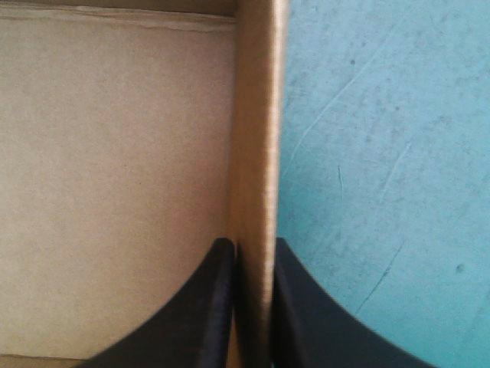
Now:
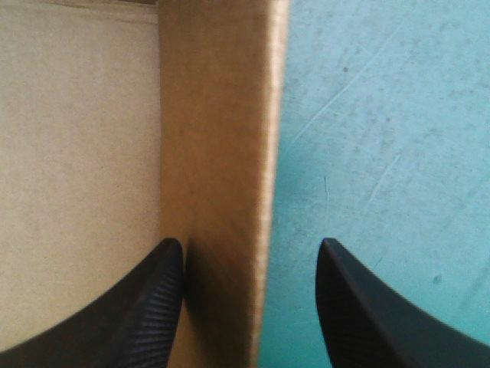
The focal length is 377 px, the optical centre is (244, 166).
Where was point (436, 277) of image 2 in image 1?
[458, 266]
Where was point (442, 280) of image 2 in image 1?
[464, 268]
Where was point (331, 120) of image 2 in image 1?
[341, 111]
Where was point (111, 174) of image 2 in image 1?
[131, 171]
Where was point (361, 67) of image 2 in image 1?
[368, 59]
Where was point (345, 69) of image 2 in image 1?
[352, 61]
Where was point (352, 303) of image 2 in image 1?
on the gripper
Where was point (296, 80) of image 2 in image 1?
[306, 74]
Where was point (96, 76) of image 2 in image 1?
[117, 78]
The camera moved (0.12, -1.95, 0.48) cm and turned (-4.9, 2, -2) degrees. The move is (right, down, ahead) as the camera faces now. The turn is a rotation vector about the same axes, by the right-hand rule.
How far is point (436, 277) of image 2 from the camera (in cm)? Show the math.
Same point in image 1: (458, 266)
Lens distortion: small
With the camera's turn undone = (458, 266) rotated by (4.9, -2, 2) degrees = (434, 238)
Parallax in y = 238 − 277 = -39 px
Pixels from centre = 238 − 166 = 72 px
Depth = (focal length × move down − pixels from centre × move ahead) ÷ parallax = (377 × (-1.95) − 72 × 0.48) ÷ (-39) = (-735.15 − 34.56) ÷ (-39) = -769.71 ÷ (-39) = 19.7 cm
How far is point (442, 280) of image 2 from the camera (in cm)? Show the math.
Same point in image 1: (464, 268)
Lens distortion: small
With the camera's turn undone = (464, 268) rotated by (4.9, -2, 2) degrees = (440, 240)
Parallax in y = 240 − 280 = -40 px
Pixels from centre = 240 − 166 = 74 px
Depth = (focal length × move down − pixels from centre × move ahead) ÷ parallax = (377 × (-1.95) − 74 × 0.48) ÷ (-40) = (-735.15 − 35.52) ÷ (-40) = -770.67 ÷ (-40) = 19.3 cm
